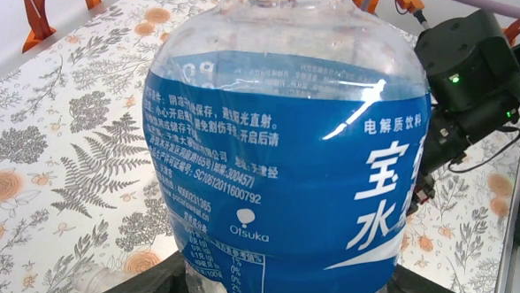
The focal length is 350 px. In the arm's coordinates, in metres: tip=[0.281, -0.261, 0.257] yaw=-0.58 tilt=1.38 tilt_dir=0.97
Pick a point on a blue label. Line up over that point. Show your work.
Blue label: at (287, 190)
Spot straight below the gripper: (282, 243)
Error right in the picture: about -0.010 m
Error up in the picture: about -0.027 m (measured parallel to the ground, though from here the point appears above the landing spot)
Picture right, in the arm's axes = (cos(yaw), sin(yaw)) = (cos(-0.58), sin(-0.58)) = (0.836, -0.548)
Picture up, in the arm's axes = (-sin(yaw), cos(yaw)) = (0.548, 0.836)
Move = error right * picture right + error up * picture up = -0.010 * (0.836, -0.548) + (-0.027) * (0.548, 0.836) = (-0.023, -0.017) m
Target = tip + move = (0.281, -0.261) + (-0.023, -0.017) = (0.258, -0.278) m
Length of the move = sqrt((-0.023)^2 + (-0.017)^2) = 0.029 m
Lined up to begin with (within 0.02 m)? 0.029 >= 0.02, so no
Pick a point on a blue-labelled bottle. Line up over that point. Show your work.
Blue-labelled bottle: at (287, 101)
Spot straight below the gripper: (282, 243)
Error right in the picture: about -0.011 m
Error up in the picture: about -0.016 m (measured parallel to the ground, though from here the point appears above the landing spot)
Picture right, in the arm's axes = (cos(yaw), sin(yaw)) = (cos(-0.58), sin(-0.58)) = (0.836, -0.548)
Picture up, in the arm's axes = (-sin(yaw), cos(yaw)) = (0.548, 0.836)
Move = error right * picture right + error up * picture up = -0.011 * (0.836, -0.548) + (-0.016) * (0.548, 0.836) = (-0.018, -0.007) m
Target = tip + move = (0.281, -0.261) + (-0.018, -0.007) = (0.263, -0.268) m
Length of the move = sqrt((-0.018)^2 + (-0.007)^2) = 0.019 m
Lined up to begin with (within 0.02 m)? 0.019 < 0.02, so yes
